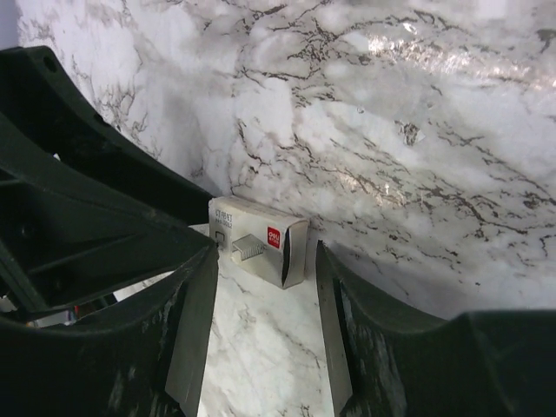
**which one closer to camera, the point at (426, 176) or the point at (224, 188)?**
point at (426, 176)

**What is the depth value of the point at (350, 225) (centimetres)? Roughly is fine.**
14

**Compute the depth of the point at (398, 70) in camera coordinates. [centimetres] Roughly is fine.**
12

**Is the point at (401, 57) more in the foreground than the point at (54, 220)? Yes or no?**
Yes

**Measure the point at (224, 188) to the point at (426, 176), straight line. [centimetres] Roughly is fine.**
12

